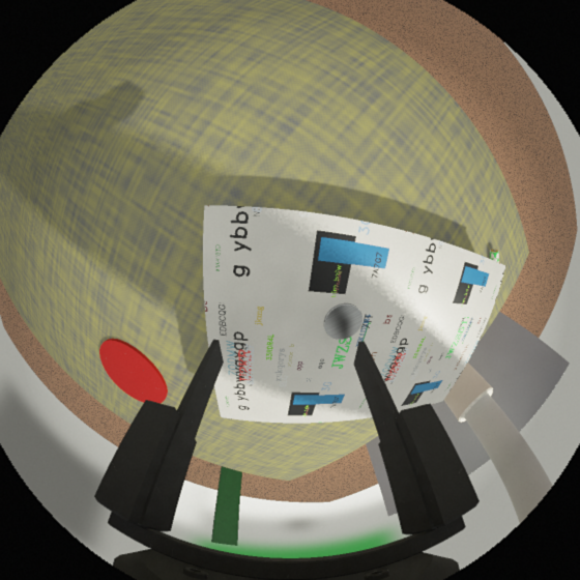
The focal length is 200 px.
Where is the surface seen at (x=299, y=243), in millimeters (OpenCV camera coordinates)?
(5, -21, 93)

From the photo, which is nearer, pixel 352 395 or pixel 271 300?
pixel 271 300

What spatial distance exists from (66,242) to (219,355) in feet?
0.658

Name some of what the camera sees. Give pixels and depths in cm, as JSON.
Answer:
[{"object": "book", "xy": [315, 272], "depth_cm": 9.8}, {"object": "coin", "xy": [343, 321], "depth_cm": 10.6}, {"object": "coaster", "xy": [133, 371], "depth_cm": 15.8}]

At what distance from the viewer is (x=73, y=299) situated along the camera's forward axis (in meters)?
0.130

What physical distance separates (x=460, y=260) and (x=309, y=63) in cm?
17.2

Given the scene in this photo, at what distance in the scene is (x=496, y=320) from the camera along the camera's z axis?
0.363 metres

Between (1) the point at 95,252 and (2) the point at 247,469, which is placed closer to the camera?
(1) the point at 95,252

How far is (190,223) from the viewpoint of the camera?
11.9cm

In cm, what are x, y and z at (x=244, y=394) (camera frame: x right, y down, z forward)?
(-3.1, 7.2, 12.6)

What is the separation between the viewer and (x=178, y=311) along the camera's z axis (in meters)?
0.140

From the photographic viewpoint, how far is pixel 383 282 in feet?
0.333

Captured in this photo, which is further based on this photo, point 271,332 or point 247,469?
point 247,469

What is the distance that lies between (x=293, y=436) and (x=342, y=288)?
0.213 m

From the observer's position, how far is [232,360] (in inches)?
4.52

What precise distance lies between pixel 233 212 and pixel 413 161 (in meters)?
0.131

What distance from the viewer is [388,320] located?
0.110 metres

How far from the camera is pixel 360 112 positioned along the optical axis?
9.5 cm
